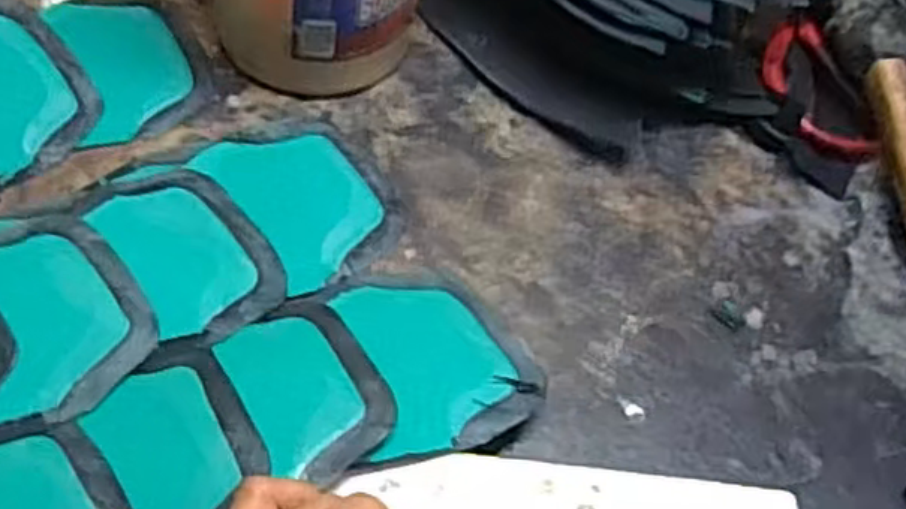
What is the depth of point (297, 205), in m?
0.490
